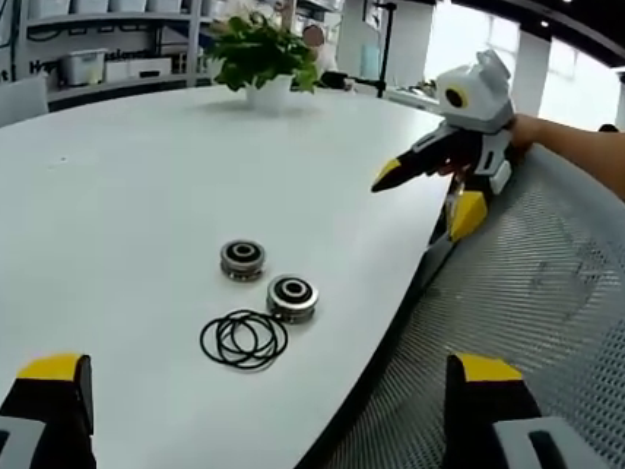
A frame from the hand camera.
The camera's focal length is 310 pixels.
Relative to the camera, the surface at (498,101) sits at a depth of 0.25 m.
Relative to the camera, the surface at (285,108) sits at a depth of 1.00 m.
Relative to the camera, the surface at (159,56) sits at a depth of 2.21 m.
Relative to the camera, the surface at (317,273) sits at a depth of 0.30 m.
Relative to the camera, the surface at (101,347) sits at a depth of 0.18 m.
